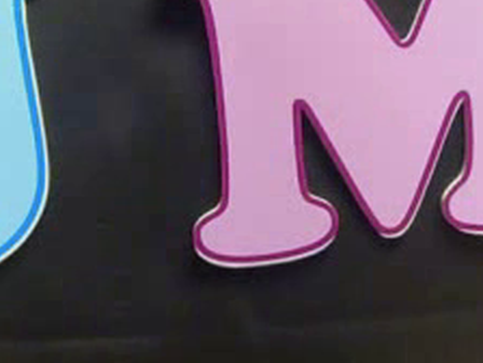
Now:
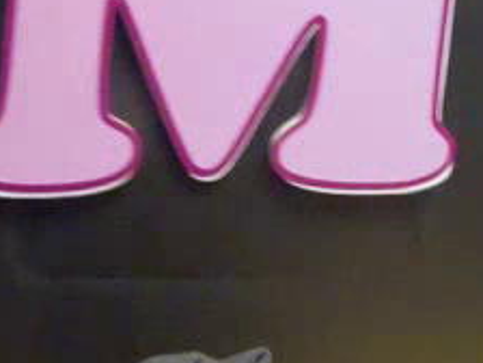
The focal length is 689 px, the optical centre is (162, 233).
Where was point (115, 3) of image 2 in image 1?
[300, 106]
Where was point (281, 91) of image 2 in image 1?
[442, 157]
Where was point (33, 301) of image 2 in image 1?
[268, 349]
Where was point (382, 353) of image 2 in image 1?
out of view
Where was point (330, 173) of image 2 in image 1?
out of view
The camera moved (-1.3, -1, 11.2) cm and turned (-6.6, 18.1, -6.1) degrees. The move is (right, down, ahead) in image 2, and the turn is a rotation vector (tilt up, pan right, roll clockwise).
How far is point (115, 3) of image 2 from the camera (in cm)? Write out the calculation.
In image 1: (300, 106)
Lens distortion: too large to triangulate
Depth ≈ 39.7 cm
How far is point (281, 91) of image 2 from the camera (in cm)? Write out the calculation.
In image 1: (442, 157)
Lens distortion: too large to triangulate
Depth ≈ 44.6 cm
